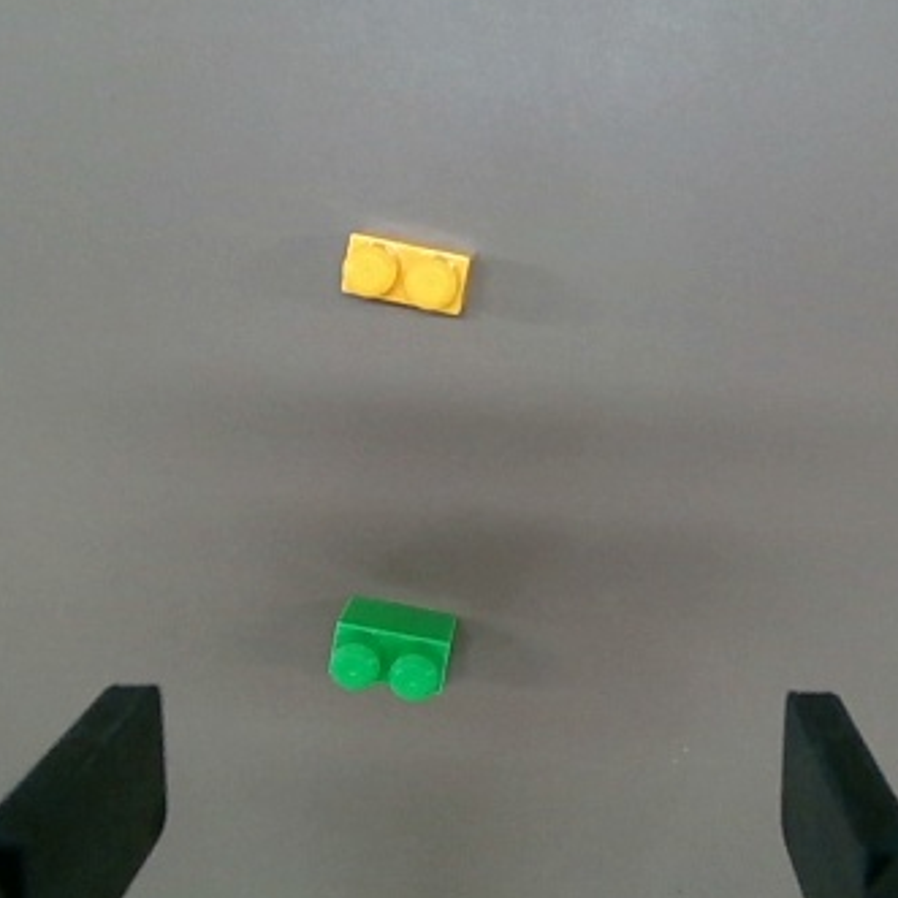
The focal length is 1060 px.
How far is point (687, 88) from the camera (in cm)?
56.2
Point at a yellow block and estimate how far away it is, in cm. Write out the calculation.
Position in the image: (424, 278)
Edge pixels: (346, 262), (465, 287)
Size in pixels = sqrt((465 - 346)^2 + (287 - 262)^2) = 122 px
Real size ≈ 6.2 cm
Distance = focal length * real size / size in pixels = 1060 * 6.2 / 122 = 53.9 cm
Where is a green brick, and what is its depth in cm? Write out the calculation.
Position in the image: (383, 641)
Edge pixels: (336, 639), (448, 661)
Size in pixels = sqrt((448 - 336)^2 + (661 - 639)^2) = 114 px
Real size ≈ 6.1 cm
Distance = focal length * real size / size in pixels = 1060 * 6.1 / 114 = 56.7 cm
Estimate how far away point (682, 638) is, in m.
0.604
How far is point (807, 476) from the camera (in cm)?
59.0
